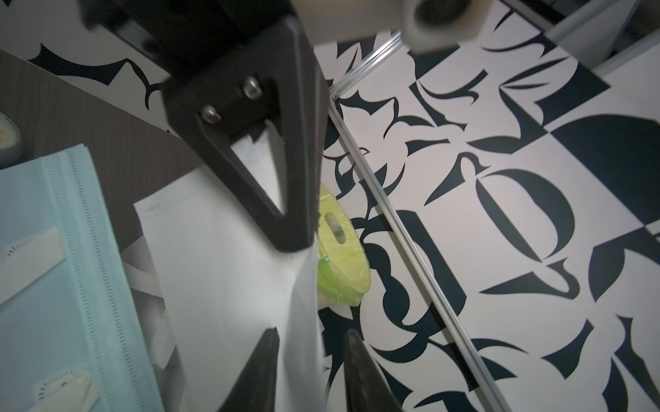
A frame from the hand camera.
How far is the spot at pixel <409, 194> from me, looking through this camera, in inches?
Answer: 25.9
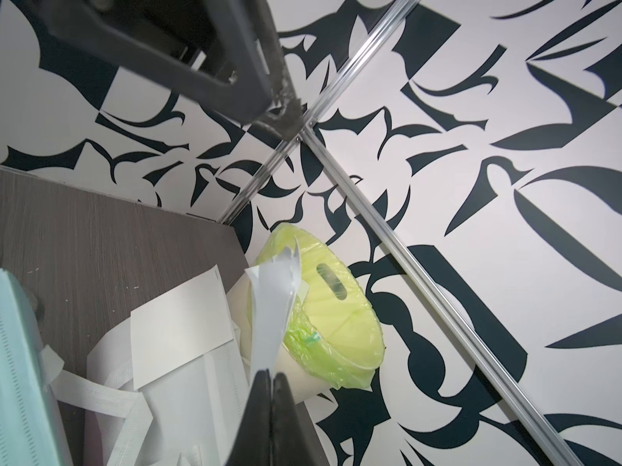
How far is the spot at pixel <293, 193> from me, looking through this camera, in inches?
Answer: 32.6
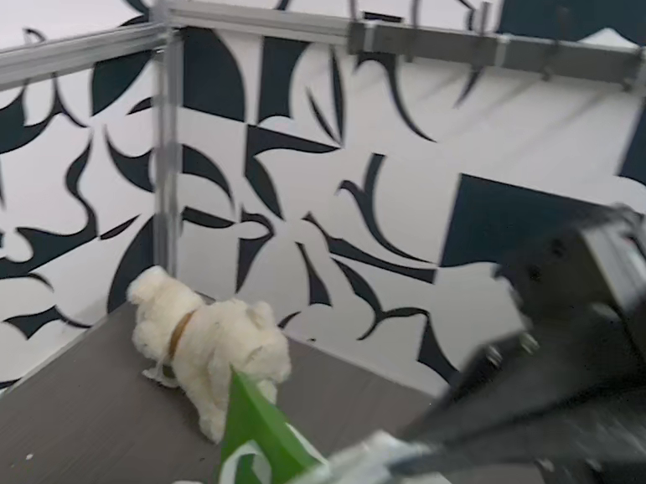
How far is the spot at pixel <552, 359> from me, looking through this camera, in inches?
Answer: 7.8
